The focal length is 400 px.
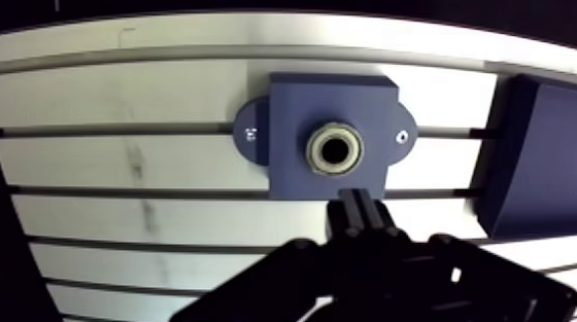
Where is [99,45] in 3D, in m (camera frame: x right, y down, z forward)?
(-0.119, -0.073, 0.221)

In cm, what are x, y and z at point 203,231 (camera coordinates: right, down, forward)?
(-6.3, 5.3, 28.8)

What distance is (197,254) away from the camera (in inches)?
11.75

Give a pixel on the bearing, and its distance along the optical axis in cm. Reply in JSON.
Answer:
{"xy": [333, 151], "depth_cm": 23.0}

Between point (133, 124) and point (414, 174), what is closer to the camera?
point (133, 124)

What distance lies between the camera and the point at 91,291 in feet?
1.034

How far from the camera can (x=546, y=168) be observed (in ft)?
0.893

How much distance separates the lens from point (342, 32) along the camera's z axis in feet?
0.746

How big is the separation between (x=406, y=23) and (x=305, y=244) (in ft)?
0.533

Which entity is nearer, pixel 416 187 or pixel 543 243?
pixel 416 187

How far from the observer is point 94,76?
9.05 inches

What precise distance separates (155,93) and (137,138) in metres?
0.035

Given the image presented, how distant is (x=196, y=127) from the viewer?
0.257m

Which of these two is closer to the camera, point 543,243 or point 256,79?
point 256,79

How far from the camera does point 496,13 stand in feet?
0.741

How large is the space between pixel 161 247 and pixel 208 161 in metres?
0.091

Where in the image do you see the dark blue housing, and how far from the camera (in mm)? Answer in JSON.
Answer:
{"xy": [292, 134], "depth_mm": 229}

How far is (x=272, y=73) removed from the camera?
23.5cm

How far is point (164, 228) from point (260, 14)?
170mm
